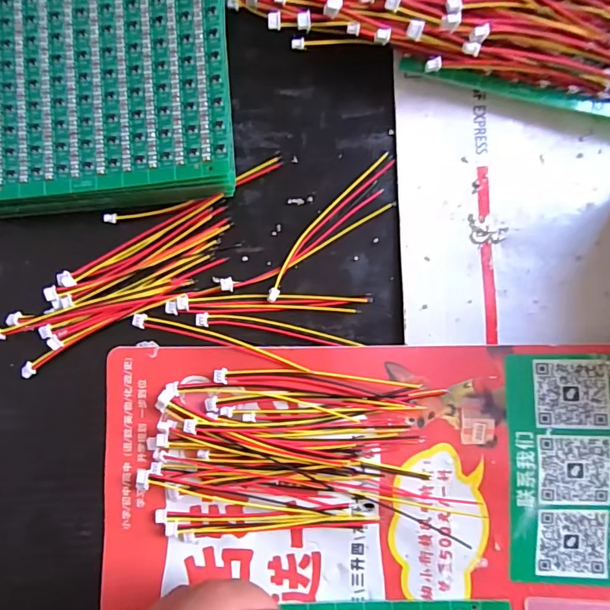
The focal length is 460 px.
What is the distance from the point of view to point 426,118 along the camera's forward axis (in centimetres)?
18.7

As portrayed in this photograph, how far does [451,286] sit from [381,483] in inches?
3.03

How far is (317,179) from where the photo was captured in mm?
184

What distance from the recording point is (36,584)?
0.164m

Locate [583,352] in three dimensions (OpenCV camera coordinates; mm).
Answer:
(97, 17, 173)

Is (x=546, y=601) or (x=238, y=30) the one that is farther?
(x=238, y=30)

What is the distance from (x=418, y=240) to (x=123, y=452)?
5.51 inches

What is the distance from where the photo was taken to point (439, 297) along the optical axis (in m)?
0.177

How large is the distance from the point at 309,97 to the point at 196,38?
48mm

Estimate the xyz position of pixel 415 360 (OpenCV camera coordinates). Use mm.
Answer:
(40, 21, 173)

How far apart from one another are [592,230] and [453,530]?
0.396 ft

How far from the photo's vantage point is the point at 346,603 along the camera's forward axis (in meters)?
0.163

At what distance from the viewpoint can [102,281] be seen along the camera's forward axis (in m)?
0.175

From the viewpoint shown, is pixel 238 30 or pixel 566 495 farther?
pixel 238 30

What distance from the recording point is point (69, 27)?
0.168 m

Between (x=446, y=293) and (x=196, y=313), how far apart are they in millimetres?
94

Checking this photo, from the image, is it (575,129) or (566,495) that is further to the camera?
(575,129)

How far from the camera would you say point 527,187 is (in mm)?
185

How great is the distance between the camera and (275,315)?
177mm

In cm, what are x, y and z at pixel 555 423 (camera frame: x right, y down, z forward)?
(8.7, 4.2, 17.0)

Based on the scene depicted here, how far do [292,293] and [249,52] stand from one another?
9.9 centimetres
